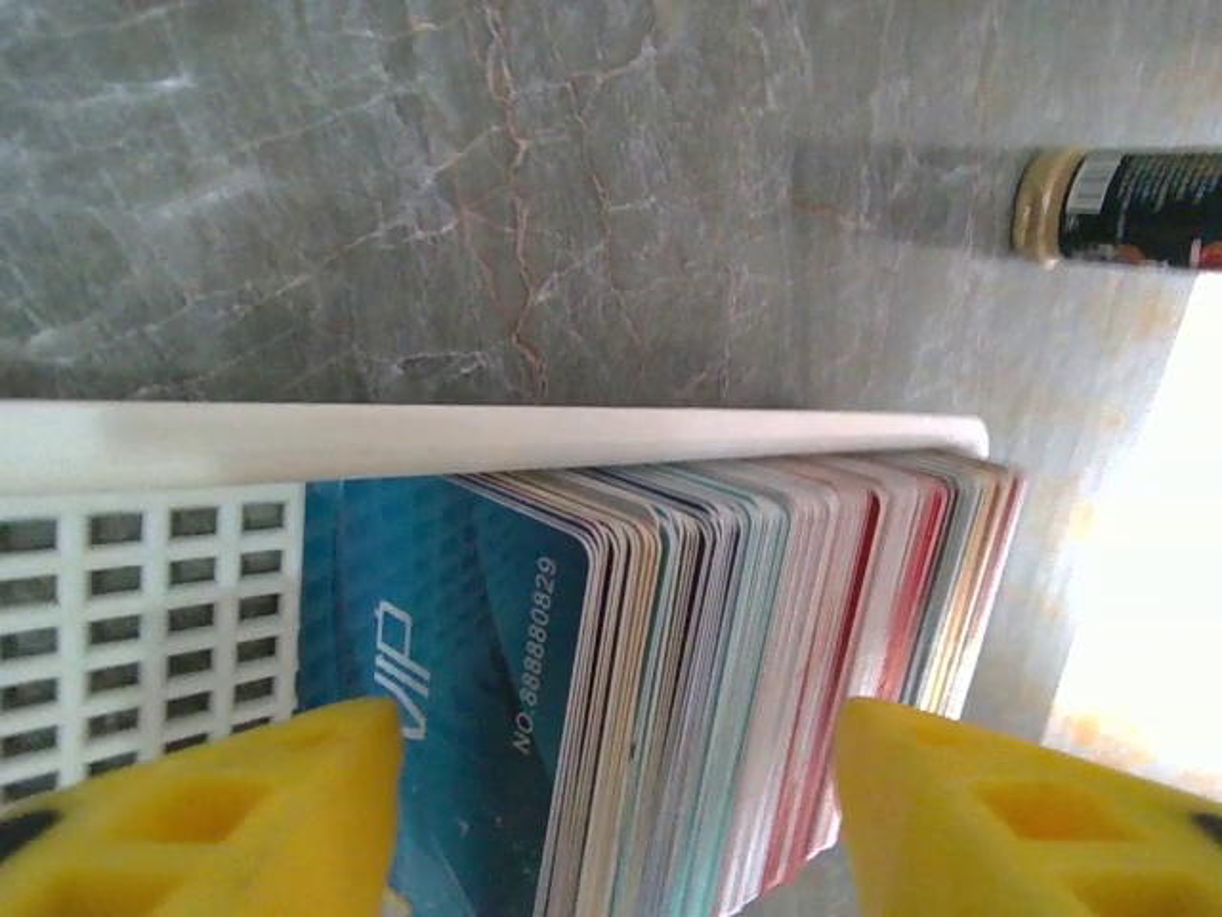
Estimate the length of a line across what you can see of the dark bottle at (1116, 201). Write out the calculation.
Physical span: about 3.5 cm
Opposite edges: (1115, 263), (1117, 150)
Span in the image = sqrt((1117 - 1115)^2 + (263 - 150)^2) = 113 px
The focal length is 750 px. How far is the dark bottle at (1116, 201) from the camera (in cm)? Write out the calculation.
Distance = focal length * physical span / span in the image = 750 * 3.5 / 113 = 23.2 cm
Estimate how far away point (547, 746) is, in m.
0.092
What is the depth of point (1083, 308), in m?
0.329
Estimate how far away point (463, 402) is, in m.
0.133
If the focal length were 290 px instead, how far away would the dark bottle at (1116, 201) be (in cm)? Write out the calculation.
Distance = focal length * physical span / span in the image = 290 * 3.5 / 113 = 9.0 cm
